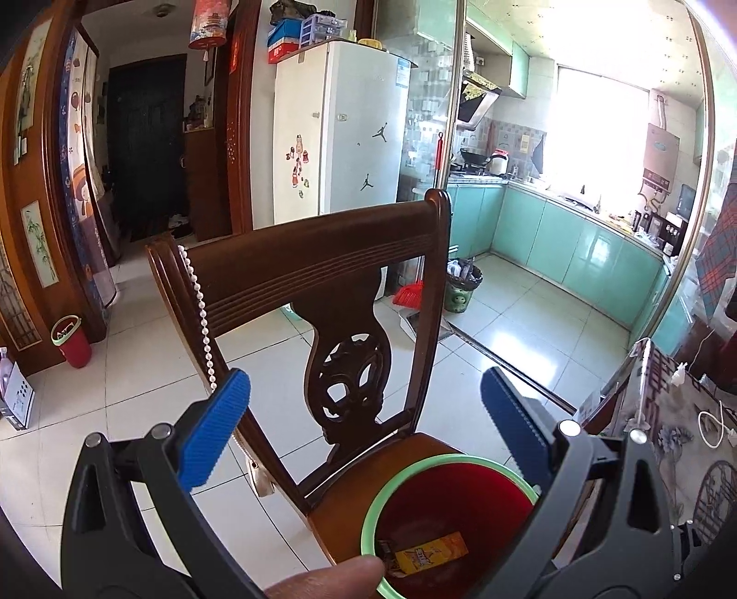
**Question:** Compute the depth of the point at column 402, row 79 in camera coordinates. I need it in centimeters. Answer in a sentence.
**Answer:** The distance between the lens and the point at column 402, row 79 is 110.0 cm.

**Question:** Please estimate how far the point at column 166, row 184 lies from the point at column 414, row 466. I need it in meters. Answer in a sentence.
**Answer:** The point at column 414, row 466 lies at a distance from the point at column 166, row 184 of about 3.546 m.

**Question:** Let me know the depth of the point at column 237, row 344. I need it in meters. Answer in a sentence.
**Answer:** Looking through the camera, the point at column 237, row 344 is about 1.373 m away.

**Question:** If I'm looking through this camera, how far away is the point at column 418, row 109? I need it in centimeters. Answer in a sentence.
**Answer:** Along the camera's viewing axis, the point at column 418, row 109 is 132.2 cm out.

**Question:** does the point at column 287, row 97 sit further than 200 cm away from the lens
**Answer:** Nope.

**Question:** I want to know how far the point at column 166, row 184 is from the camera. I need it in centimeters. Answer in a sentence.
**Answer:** The point at column 166, row 184 is at a depth of 251.2 cm.

